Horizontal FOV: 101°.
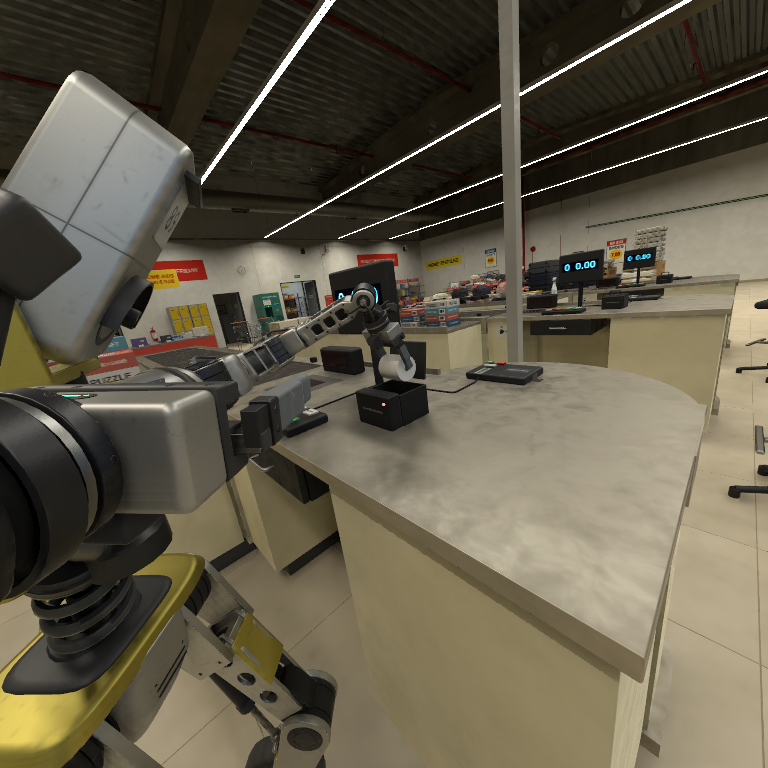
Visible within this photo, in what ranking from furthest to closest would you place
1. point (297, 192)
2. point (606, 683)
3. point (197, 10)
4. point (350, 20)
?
point (297, 192) > point (350, 20) > point (197, 10) > point (606, 683)

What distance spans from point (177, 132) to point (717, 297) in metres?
10.181

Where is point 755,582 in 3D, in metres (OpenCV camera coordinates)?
(1.454, 0.777, 1.231)

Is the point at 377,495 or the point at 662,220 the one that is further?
the point at 662,220

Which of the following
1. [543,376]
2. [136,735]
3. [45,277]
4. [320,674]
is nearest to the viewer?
[45,277]

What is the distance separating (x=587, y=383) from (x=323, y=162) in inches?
566.28

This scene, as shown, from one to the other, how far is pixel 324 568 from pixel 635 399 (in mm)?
1505

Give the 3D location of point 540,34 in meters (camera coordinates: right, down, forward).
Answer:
(3.563, -7.956, 7.160)

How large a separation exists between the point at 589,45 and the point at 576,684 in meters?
10.811

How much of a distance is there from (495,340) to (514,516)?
2768 mm

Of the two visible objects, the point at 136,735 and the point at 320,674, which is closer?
the point at 136,735

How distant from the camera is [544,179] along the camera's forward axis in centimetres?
1365.1

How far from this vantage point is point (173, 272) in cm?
918.3

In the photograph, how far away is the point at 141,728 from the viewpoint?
439 millimetres

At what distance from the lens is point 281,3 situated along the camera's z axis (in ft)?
19.368

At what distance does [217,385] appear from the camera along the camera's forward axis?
15.2cm

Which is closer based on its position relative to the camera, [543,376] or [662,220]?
[543,376]

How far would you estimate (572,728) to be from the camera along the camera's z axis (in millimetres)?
414

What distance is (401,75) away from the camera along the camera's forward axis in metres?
8.474

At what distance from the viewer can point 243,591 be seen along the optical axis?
1.511 m

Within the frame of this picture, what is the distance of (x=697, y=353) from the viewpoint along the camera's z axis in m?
2.041

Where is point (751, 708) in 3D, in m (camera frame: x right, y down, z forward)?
(1.053, 0.929, 0.901)

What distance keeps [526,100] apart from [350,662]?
446.60 inches
